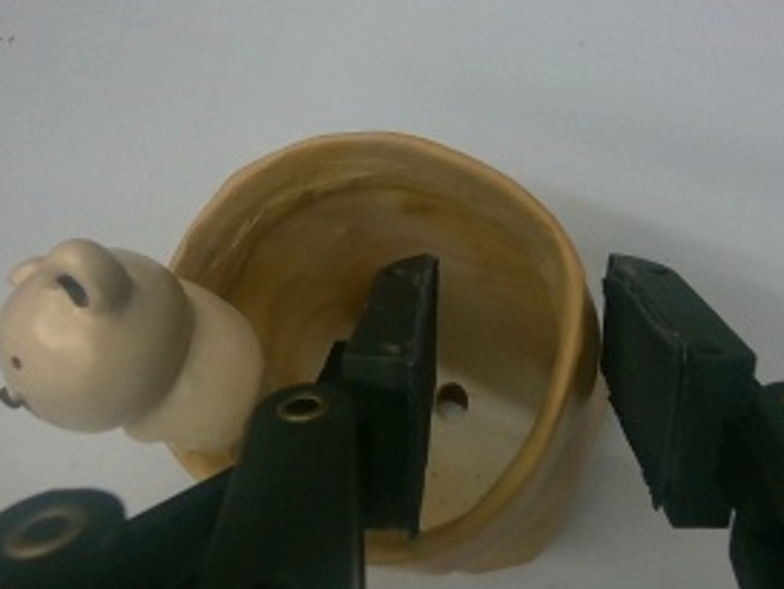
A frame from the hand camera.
[request] Copying the photo's arrangement of the cup and the bear onto a shelf, which side would the bear occupy, left or right?
[reply] left
[request] If someone blew on the bear from the side facing away from the middle of the photo, which way would it drift in the image, right or left?
[reply] right
[request] If you scatter-plot the objects' pixel coordinates on matplotlib's default y-up axes without inverting them, which of the bear or the cup is plotted lower?
[reply] the cup
[request] In a Cartesian frame with y pointing up over the image, would subtracting the y of the cup from the y of the bear give a negative or positive number?
[reply] negative
